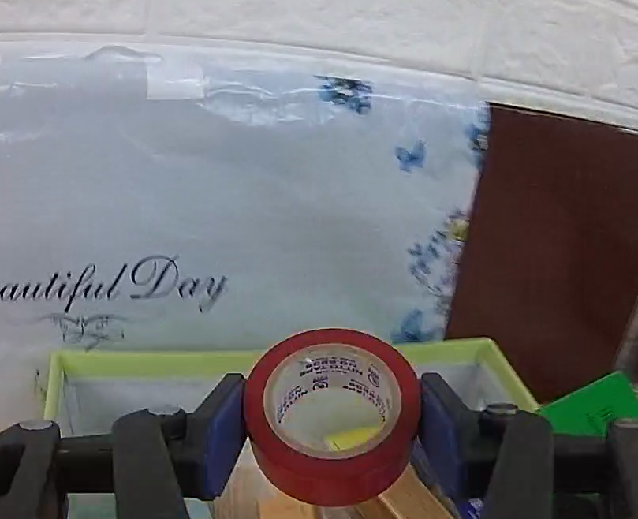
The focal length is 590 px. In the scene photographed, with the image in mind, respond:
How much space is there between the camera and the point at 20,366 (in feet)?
1.06

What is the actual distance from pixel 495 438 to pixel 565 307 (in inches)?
14.34

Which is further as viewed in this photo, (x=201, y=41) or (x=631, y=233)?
(x=631, y=233)

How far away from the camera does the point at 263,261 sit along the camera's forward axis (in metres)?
0.34

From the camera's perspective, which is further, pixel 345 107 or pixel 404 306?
pixel 404 306

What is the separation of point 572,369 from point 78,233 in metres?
0.41

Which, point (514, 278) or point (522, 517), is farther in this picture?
point (514, 278)

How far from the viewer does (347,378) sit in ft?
0.51

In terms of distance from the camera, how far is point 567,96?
14.82 inches

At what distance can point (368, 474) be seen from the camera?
12.7 cm

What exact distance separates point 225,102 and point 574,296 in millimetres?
309

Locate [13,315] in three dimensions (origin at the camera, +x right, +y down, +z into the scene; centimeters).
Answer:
(-17.7, 3.3, 30.6)

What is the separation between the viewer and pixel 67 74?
26.4 centimetres

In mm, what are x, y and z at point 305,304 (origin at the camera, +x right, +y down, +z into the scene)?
(-8, 27, 359)

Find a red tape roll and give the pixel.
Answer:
[330, 448]

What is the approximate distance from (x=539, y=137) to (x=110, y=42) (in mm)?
270

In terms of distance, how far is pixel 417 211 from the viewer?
0.35 metres

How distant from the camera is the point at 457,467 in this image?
0.350ft
